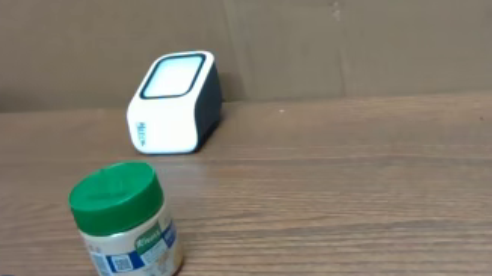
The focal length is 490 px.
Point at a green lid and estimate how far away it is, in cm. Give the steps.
Pixel: (118, 195)
Opposite edges: (73, 215), (159, 182)
Span in the image = sqrt((159 - 73)^2 + (215 - 182)^2) = 92 px
True span: about 6.3 cm
Depth = focal length * true span / span in the image = 490 * 6.3 / 92 = 33.6 cm
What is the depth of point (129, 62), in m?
0.749
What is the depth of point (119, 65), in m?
0.758
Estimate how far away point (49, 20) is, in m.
0.765
